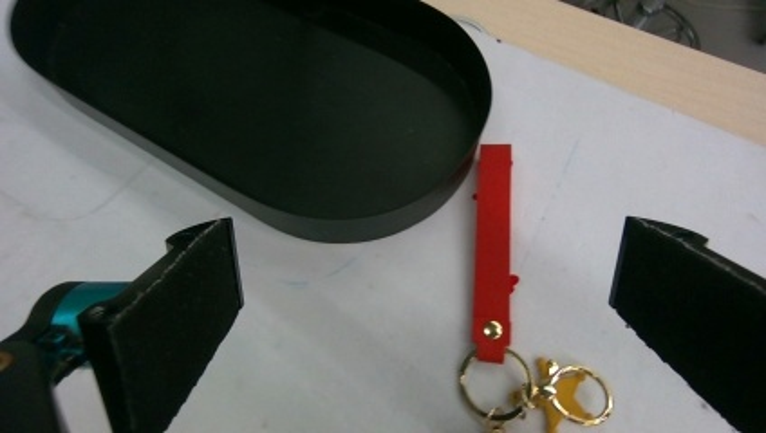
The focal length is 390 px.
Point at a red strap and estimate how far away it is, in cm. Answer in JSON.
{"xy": [495, 282], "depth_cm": 17.7}
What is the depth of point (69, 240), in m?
0.197
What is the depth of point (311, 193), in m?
0.207
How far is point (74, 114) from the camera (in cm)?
23.1
